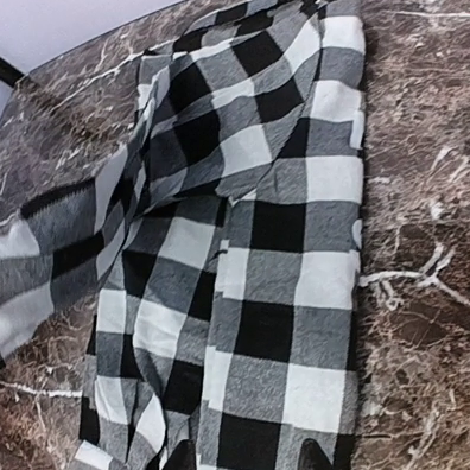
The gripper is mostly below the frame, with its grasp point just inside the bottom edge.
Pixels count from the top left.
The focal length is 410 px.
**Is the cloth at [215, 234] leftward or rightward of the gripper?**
left

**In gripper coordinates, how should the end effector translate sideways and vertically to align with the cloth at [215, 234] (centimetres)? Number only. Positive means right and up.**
(-2.5, -3.6)

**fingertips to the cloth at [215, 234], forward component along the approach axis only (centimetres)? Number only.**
22.4

